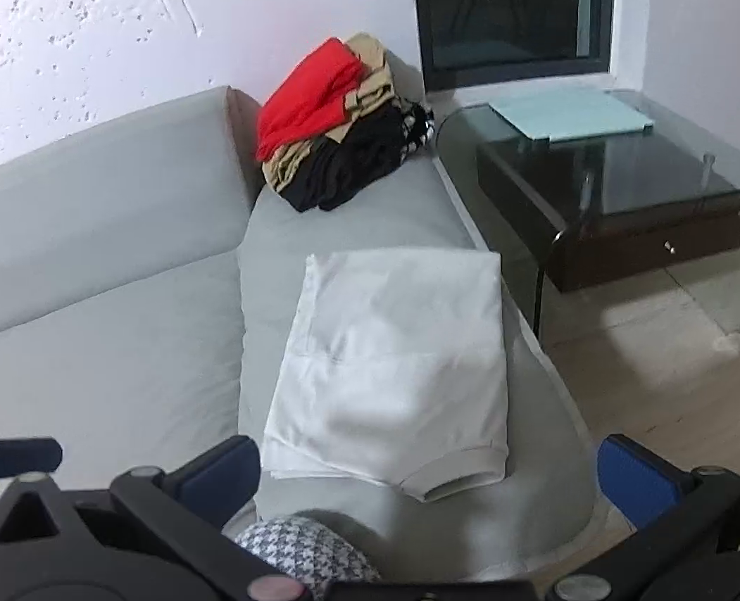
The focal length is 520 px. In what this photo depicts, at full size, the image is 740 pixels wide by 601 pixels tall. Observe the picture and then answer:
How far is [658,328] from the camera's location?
3.409ft

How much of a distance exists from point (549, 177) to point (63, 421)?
2.660ft

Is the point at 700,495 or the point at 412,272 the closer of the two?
the point at 700,495

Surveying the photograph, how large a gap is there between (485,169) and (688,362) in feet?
1.942

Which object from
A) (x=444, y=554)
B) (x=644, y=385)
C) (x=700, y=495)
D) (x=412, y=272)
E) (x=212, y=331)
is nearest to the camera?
(x=700, y=495)

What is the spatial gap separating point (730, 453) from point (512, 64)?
0.944m

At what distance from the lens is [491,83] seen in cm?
108.1

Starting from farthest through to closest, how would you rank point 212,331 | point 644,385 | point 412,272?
point 644,385, point 212,331, point 412,272

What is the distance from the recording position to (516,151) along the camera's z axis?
2.870 feet

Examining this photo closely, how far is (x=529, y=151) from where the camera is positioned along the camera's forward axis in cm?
86.1

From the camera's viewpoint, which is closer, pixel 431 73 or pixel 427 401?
pixel 427 401

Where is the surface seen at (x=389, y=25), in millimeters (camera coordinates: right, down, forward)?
(23, -521, 897)

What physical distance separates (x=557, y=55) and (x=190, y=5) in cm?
83.0

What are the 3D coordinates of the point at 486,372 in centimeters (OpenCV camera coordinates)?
(10.3, 6.4, 45.5)

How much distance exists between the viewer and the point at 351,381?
500 mm

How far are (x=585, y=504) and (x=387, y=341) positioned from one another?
0.244 meters

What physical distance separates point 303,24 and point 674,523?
0.988m

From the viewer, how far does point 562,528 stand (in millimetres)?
378

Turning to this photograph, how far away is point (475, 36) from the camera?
1.016 meters

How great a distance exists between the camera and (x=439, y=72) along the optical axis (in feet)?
3.438

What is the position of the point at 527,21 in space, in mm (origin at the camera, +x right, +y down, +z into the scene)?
(341, -643, 1036)

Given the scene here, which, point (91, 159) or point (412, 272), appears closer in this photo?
point (412, 272)

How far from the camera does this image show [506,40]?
1.047 metres
